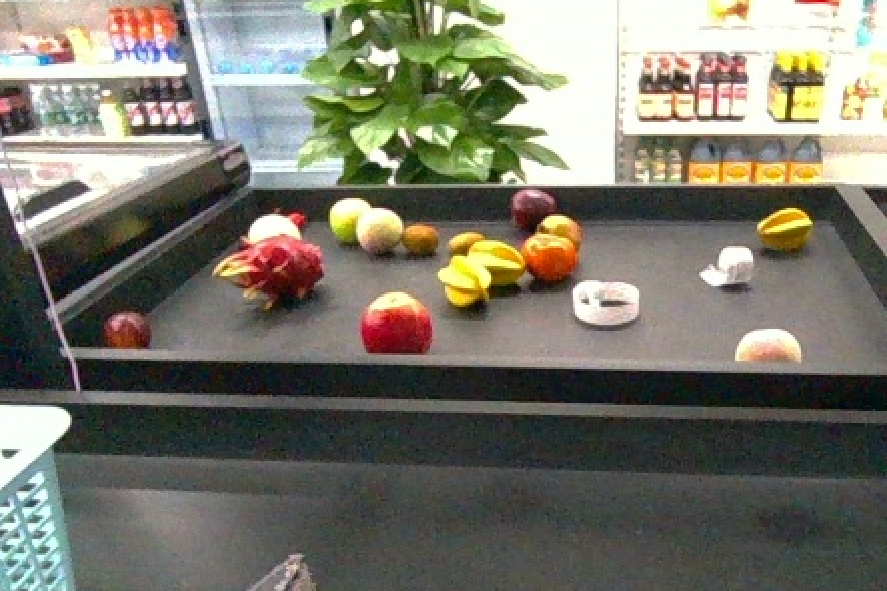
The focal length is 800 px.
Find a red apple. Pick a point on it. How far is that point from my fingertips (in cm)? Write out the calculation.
Where the fingertips would meet: at (626, 575), depth: about 10.0 cm
Red apple: at (395, 321), depth: about 106.6 cm
Ahead = object depth - fingertip depth = 106.6 - 10.0 = 96.6 cm
Right of the fingertips: about -23.3 cm
Down from the fingertips: about -12.2 cm
Total distance = sqrt(ahead^2 + right^2 + down^2) = sqrt(96.6^2 + (-23.3)^2 + (-12.2)^2) = 100.1 cm
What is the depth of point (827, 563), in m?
0.729
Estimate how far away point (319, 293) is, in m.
1.313
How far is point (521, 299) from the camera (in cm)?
127.3
